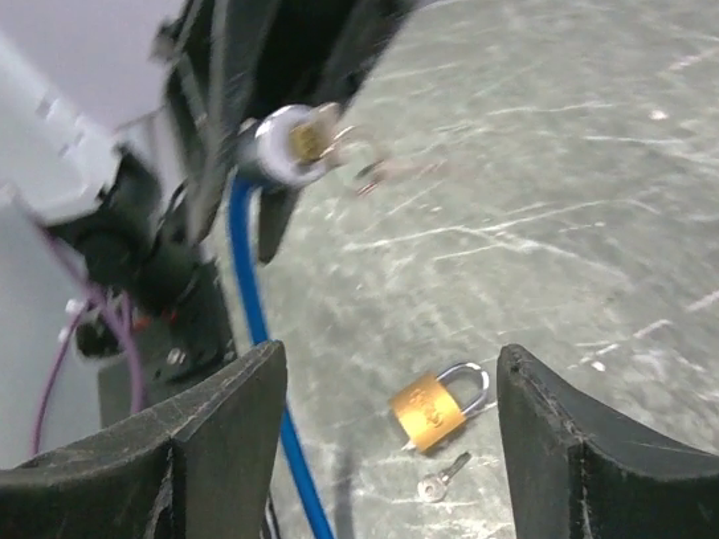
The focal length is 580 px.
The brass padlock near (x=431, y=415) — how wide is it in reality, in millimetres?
Best guess: 44 mm.
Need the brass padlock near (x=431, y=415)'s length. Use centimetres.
Estimated 7.4 cm.
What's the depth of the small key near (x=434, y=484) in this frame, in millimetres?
Looks like 394 mm.
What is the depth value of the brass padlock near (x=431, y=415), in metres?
Roughly 0.407 m.
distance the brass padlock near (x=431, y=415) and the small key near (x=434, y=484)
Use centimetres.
Best guess: 4.6 cm.
